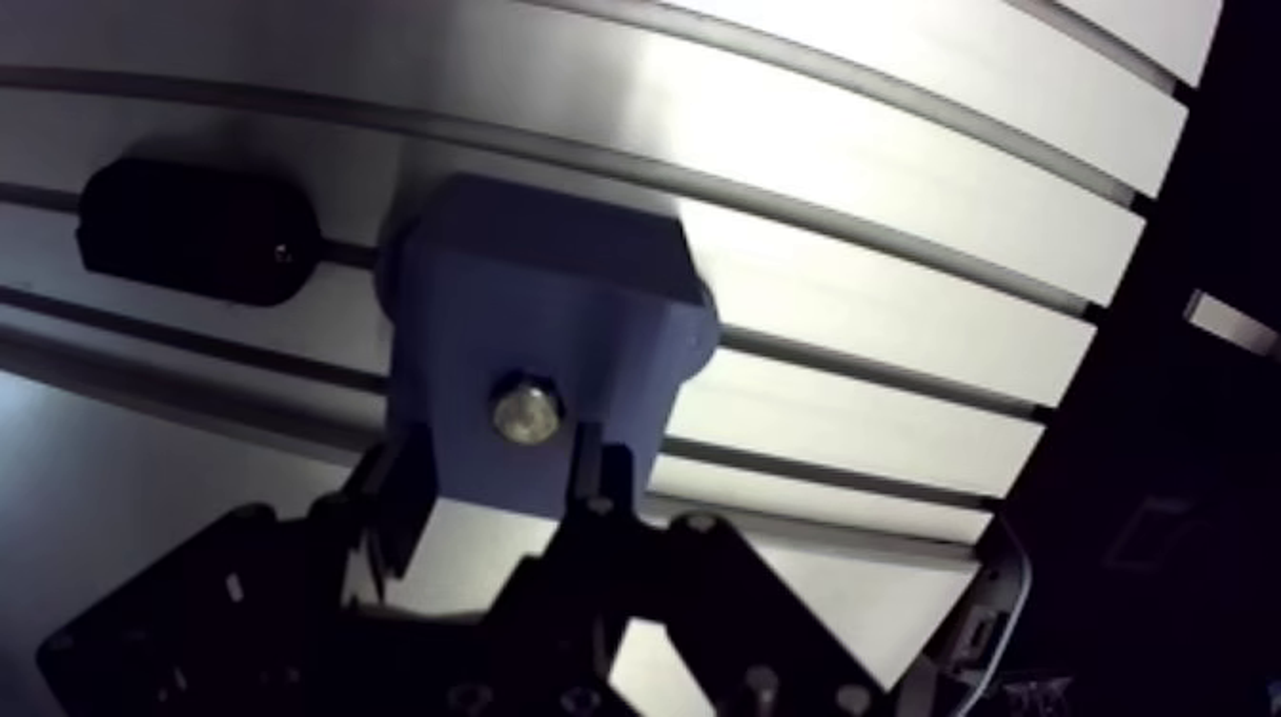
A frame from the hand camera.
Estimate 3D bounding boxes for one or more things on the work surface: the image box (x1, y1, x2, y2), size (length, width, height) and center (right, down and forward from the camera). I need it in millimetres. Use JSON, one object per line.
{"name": "black plastic part", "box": [76, 158, 322, 307], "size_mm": [101, 43, 18], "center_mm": [-159, -47, 222]}

